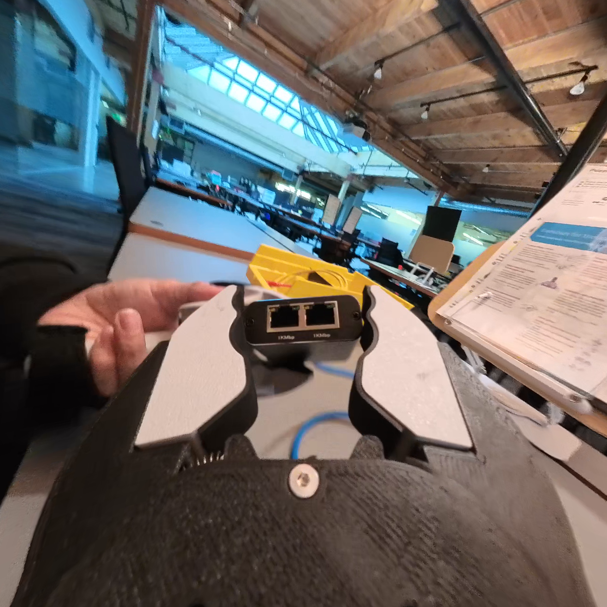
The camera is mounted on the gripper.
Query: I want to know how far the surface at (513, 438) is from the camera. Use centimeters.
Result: 6.1
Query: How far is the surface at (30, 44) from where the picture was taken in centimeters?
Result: 357.9
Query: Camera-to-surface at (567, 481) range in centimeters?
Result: 33.7
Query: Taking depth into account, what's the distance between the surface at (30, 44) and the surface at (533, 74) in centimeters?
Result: 673.3
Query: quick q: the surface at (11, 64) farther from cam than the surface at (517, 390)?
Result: Yes.
